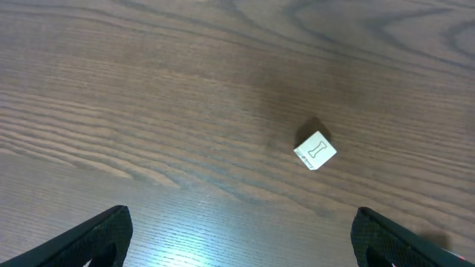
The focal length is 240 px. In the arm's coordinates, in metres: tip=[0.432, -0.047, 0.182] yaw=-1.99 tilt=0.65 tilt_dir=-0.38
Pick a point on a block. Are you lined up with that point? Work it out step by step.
Block: at (315, 151)
Spot straight below the gripper: (243, 193)
Gap right in the image ≈ 0.077 m
Gap up in the image ≈ 0.046 m
Image right, in the arm's axes = (cos(yaw), sin(yaw)) = (cos(-1.99), sin(-1.99)) = (-0.407, -0.913)
Image up, in the arm's axes = (-sin(yaw), cos(yaw)) = (0.913, -0.407)
Move = gap right * image right + gap up * image up = 0.077 * (-0.407, -0.913) + 0.046 * (0.913, -0.407) = (0.011, -0.089) m
Goal = tip + move = (0.432, -0.047) + (0.011, -0.089) = (0.443, -0.136) m
Length of the move = sqrt(0.011^2 + (-0.089)^2) = 0.090 m
Lined up (within 0.02 m)? 0.090 >= 0.02, so no
